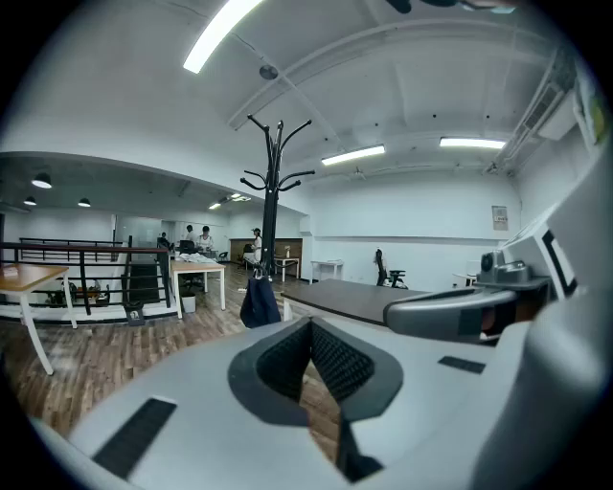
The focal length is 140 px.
Seen from the camera, the spot at pixel (371, 243) lies at a depth of 325 centimetres.
Of the two, the spot at pixel (189, 165) and the spot at pixel (424, 192), the one nearest the camera is the spot at pixel (189, 165).
The spot at pixel (410, 227) sits deeper in the scene than the spot at pixel (184, 313), by 105 centimetres.
In camera coordinates, the spot at pixel (351, 198) has a depth of 343 centimetres.
The vector from the spot at pixel (371, 243) to the spot at pixel (184, 313) has a length of 387 centimetres.
The depth of the spot at pixel (300, 209) is 371 centimetres.
